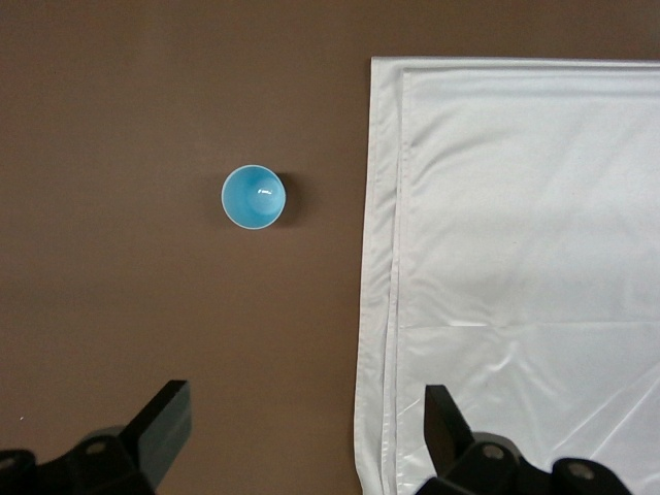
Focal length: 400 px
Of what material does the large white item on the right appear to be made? Smooth woven fabric
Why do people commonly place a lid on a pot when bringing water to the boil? A lid traps heat and steam, so the water boils more quickly.
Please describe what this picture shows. The picture shows a small light blue cup on a brown surface beside a folded white cloth, with black gripper parts visible along the bottom edge.
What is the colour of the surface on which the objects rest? Plain brown
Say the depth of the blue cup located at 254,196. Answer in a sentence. The distance between the lens and the blue cup located at 254,196 is 556 mm.
